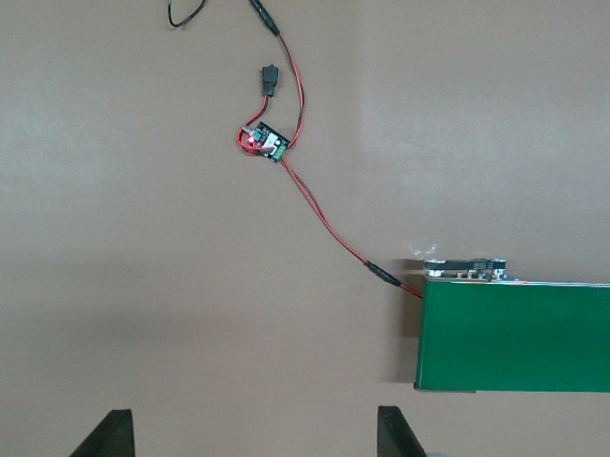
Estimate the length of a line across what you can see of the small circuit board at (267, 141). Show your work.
Actual size: about 5.0 cm
Edge pixels: (252, 131), (283, 152)
Apparent size = sqrt((283 - 252)^2 + (152 - 131)^2) = 37 px
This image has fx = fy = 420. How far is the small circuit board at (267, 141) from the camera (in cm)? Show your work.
Distance from the camera = focal length * actual size / apparent size = 420 * 5.0 / 37 = 56.8 cm
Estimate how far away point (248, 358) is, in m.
0.618
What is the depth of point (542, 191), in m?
0.588
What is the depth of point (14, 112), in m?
0.557
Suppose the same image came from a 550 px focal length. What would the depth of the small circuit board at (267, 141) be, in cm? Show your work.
Distance from the camera = focal length * actual size / apparent size = 550 * 5.0 / 37 = 74.3 cm
